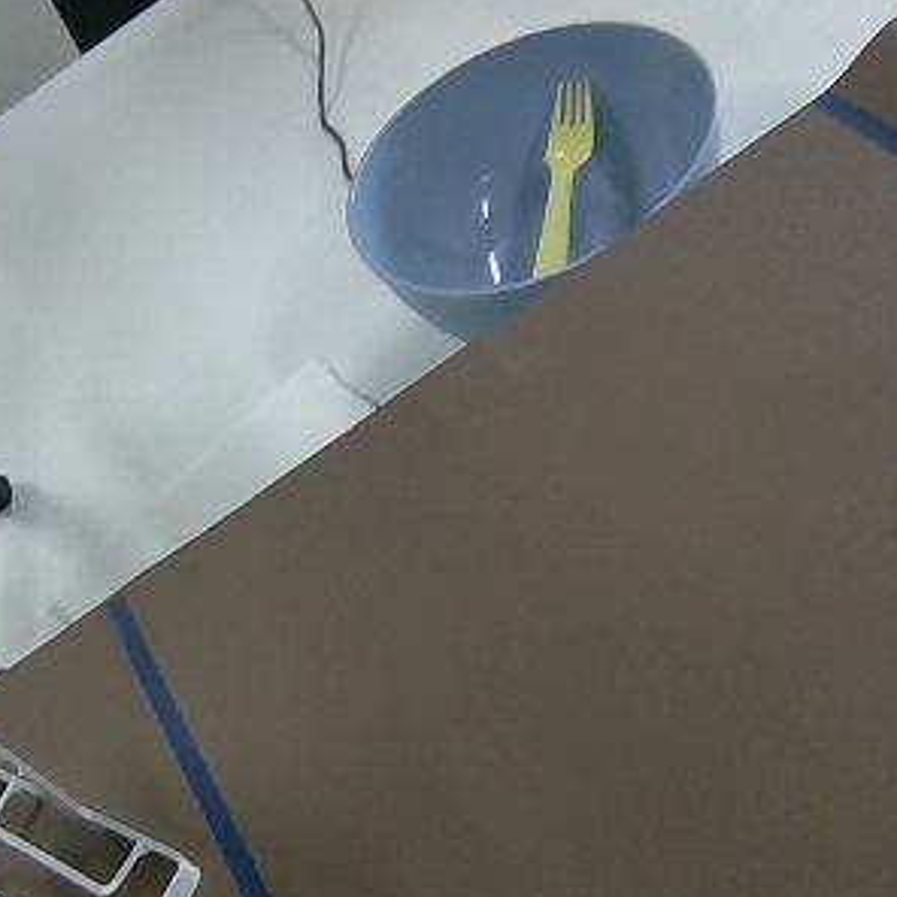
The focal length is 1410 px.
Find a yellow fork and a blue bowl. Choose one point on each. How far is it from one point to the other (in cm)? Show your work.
Yellow fork: at (574, 128), depth ≈ 75.7 cm
Blue bowl: at (446, 195), depth ≈ 76.3 cm
Difference across the image ≈ 7.6 cm
Depth difference = 76.3 − 75.7 = 0.6 cm
Total distance = √(difference across the image² + depth difference²) = √(7.6² + 0.6²) = 7.6 cm
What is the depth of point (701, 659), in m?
0.50
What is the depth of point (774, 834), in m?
0.46
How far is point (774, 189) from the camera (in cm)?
60.9
